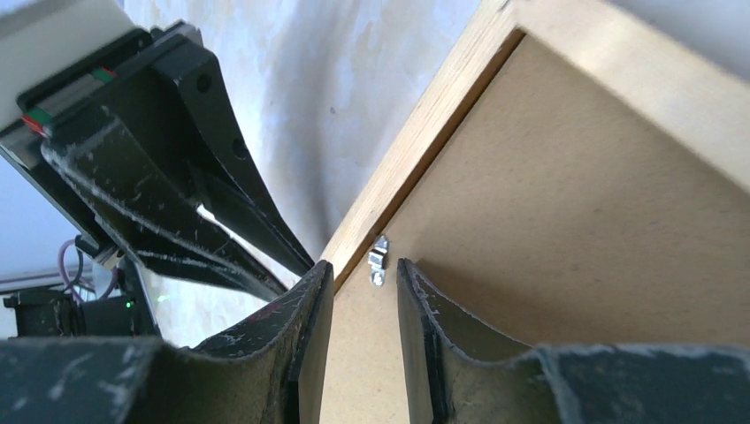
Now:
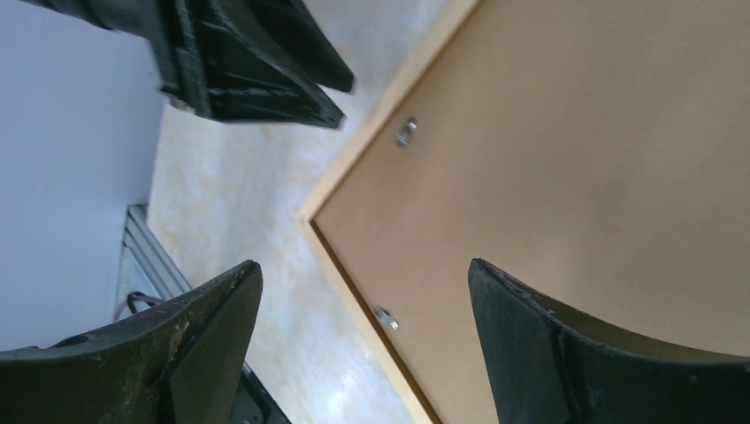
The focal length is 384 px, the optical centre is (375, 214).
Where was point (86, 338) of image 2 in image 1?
on the gripper
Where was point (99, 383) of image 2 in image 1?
on the gripper
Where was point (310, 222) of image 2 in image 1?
hidden
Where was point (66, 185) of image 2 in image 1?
hidden
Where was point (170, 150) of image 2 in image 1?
hidden
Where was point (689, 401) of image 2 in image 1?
on the gripper
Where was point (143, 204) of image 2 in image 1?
hidden
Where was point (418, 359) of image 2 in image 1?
hidden
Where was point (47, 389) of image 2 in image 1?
on the gripper
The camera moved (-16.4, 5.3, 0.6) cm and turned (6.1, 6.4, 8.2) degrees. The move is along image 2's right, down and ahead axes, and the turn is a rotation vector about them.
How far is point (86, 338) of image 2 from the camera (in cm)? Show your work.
In image 1: it moves with the camera, so can't triangulate
Depth by eye: about 7.6 cm
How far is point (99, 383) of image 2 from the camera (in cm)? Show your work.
In image 1: it moves with the camera, so can't triangulate
Depth by eye: about 6.0 cm
